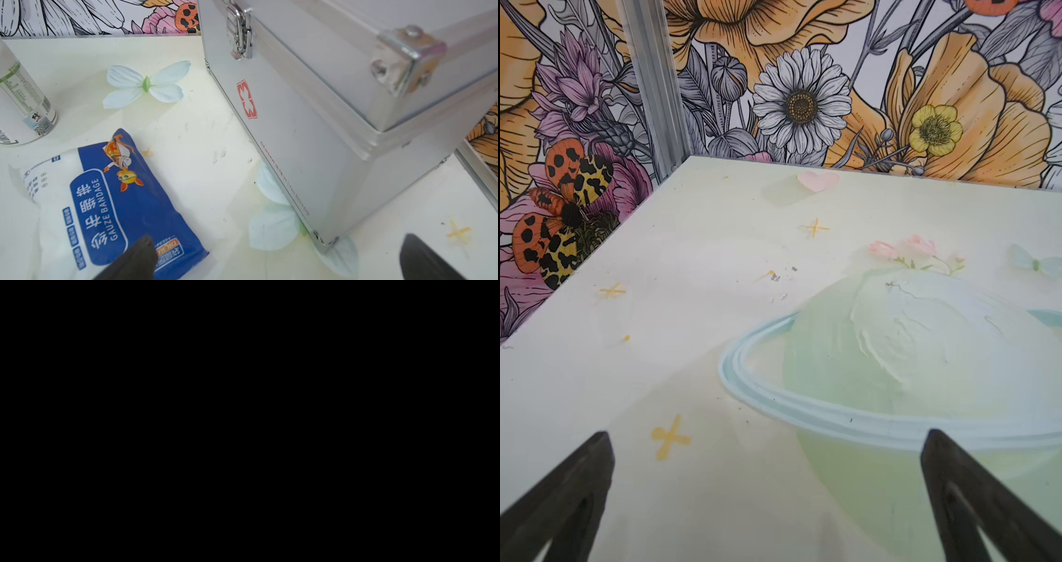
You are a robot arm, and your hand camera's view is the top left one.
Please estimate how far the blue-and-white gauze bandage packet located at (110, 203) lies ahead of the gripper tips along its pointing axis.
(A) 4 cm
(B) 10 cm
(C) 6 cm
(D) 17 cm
C
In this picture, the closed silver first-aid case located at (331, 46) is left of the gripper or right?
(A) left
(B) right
B
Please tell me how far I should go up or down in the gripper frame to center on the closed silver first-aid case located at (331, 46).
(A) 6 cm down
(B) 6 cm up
B
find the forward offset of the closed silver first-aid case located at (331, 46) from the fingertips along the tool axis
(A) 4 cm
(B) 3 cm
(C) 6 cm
A
